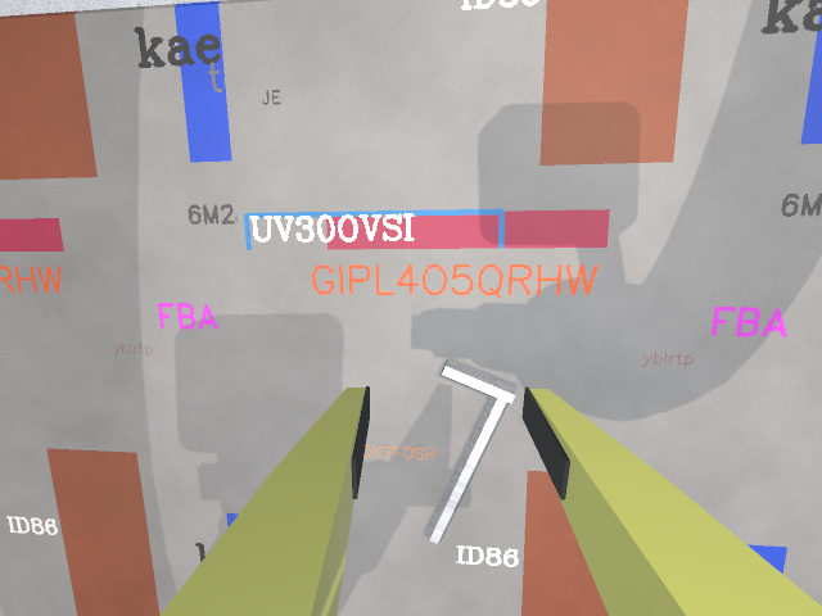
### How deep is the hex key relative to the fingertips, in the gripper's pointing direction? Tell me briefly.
Approximately 55mm.

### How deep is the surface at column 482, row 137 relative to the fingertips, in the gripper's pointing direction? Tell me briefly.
Approximately 74mm.

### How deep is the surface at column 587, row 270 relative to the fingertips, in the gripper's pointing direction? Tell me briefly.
Approximately 65mm.

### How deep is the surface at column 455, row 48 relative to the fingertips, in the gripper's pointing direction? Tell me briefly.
Approximately 78mm.

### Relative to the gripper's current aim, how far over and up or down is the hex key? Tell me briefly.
Just 18mm to the right and 50mm down.

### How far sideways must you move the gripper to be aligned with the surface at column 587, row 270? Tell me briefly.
It comes to 58mm to the right.

